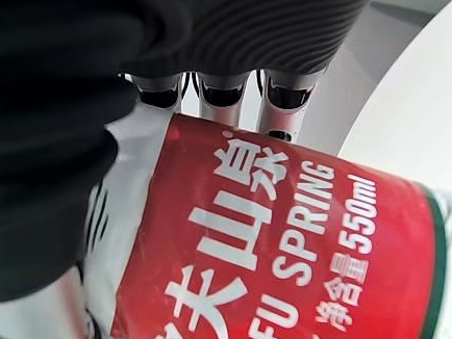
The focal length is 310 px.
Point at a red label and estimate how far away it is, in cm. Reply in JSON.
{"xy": [268, 272], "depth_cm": 7.6}
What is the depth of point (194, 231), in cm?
8.2
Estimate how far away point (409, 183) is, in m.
0.092
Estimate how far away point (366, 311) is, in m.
0.073
